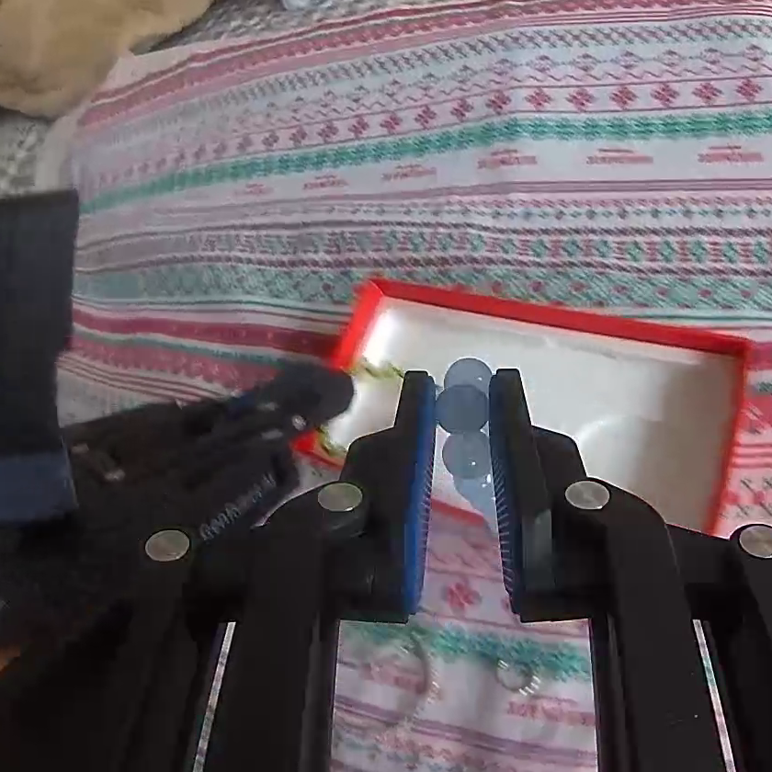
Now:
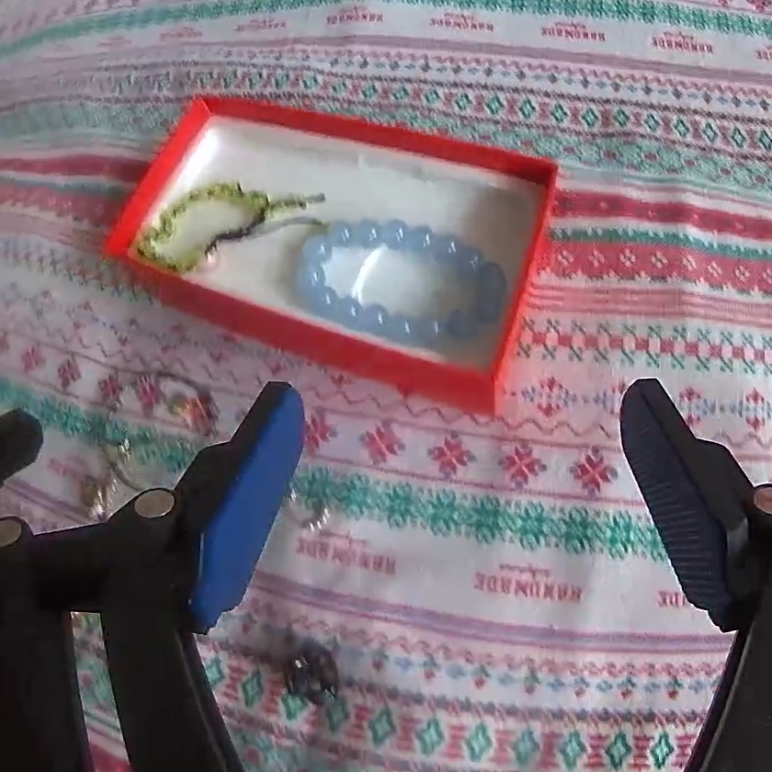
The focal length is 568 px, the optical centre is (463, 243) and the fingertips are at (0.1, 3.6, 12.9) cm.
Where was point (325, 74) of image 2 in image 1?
[490, 231]
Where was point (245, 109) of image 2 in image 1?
[421, 293]
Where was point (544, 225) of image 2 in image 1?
[738, 393]
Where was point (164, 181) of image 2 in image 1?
[347, 372]
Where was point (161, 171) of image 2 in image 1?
[341, 361]
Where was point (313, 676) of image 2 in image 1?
out of view
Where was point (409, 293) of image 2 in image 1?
[617, 477]
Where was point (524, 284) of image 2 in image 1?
[725, 456]
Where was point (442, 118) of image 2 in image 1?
[618, 273]
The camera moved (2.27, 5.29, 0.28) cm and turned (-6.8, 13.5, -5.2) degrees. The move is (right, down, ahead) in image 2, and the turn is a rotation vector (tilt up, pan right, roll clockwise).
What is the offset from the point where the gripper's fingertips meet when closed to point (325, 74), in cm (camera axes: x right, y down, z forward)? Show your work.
In image 1: (490, 231)
Lens distortion: too large to triangulate
Depth by eye ≈ 32.5 cm
Right of the camera ≈ -8.3 cm
Down from the camera ≈ -10.2 cm
Offset = (right, down, depth) − fingertips = (-8.3, -10.2, 32.5) − (0.1, 3.6, 12.9) = (-8.4, -13.8, 19.6) cm
If I closed now, would that point be between the fingertips? no
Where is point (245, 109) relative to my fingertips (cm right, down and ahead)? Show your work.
In image 1: (421, 293)
Lens distortion: too large to triangulate
Depth by eye ≈ 25.6 cm
Right of the camera ≈ -10.6 cm
Down from the camera ≈ -6.5 cm
Offset = (right, down, depth) − fingertips = (-10.6, -6.5, 25.6) − (0.1, 3.6, 12.9) = (-10.7, -10.1, 12.7) cm
If I closed now, would that point be between the fingertips? no
